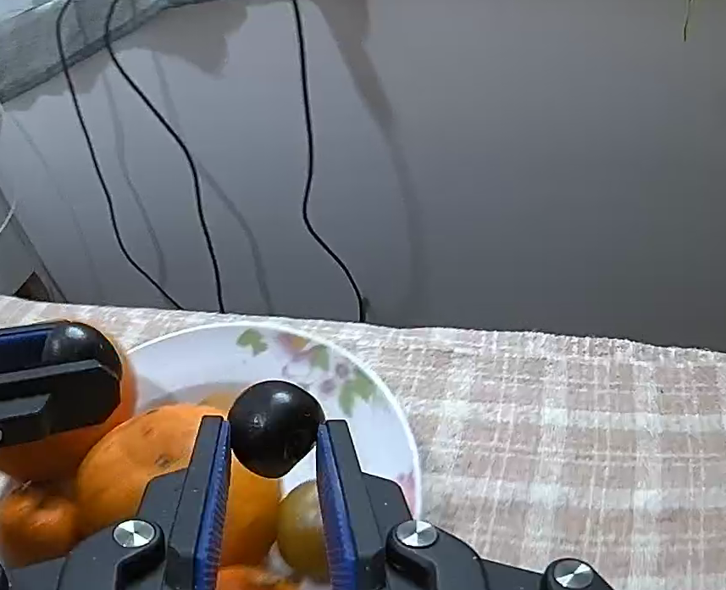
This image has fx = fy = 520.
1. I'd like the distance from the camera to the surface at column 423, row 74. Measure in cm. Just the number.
35.2
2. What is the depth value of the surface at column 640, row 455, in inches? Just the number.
7.8
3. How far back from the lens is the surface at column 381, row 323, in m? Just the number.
0.533
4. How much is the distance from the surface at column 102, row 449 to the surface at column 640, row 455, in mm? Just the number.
216
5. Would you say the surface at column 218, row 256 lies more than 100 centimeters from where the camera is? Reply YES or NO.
NO
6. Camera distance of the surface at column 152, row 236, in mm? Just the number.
527
